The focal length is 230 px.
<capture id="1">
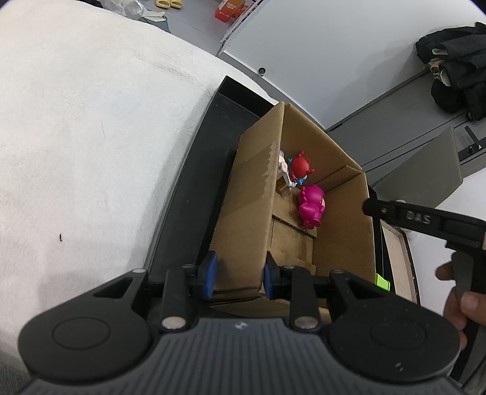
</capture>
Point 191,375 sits 40 mm from the camera.
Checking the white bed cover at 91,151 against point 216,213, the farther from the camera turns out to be point 216,213.
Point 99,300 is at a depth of 62 mm.
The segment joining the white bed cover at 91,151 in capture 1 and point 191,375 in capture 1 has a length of 213 mm.
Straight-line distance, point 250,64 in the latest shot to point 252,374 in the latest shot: 1462 mm.
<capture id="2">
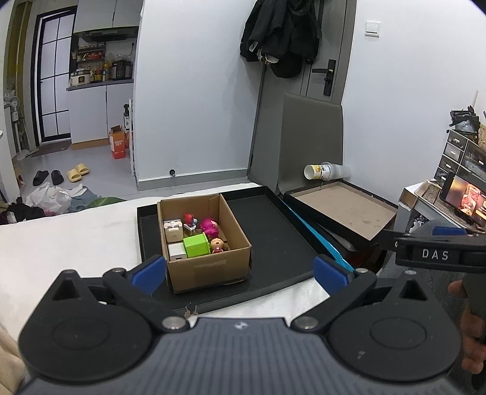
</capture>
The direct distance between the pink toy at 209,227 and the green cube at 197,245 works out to 81 mm.
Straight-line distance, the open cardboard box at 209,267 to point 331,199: 637 mm.
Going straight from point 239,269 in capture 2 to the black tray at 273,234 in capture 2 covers 206 mm.
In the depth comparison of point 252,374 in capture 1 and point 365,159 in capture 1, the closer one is point 252,374 in capture 1.
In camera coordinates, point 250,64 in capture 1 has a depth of 1199 mm.
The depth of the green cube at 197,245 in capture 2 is 463 mm.
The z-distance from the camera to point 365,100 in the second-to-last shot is 1235 mm.
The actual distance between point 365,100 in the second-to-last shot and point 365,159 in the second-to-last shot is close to 461 mm.
